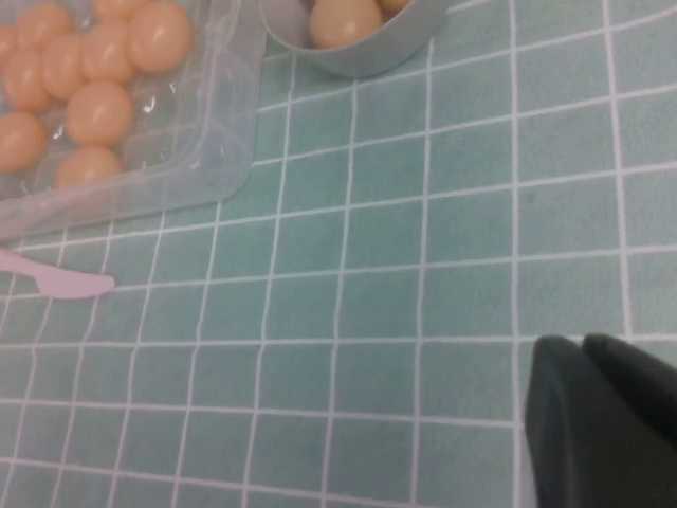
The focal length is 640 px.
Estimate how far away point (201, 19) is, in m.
0.488
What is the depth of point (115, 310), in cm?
43.5
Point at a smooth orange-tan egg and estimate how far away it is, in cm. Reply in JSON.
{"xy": [22, 131], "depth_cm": 49.6}
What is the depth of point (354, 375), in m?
0.338
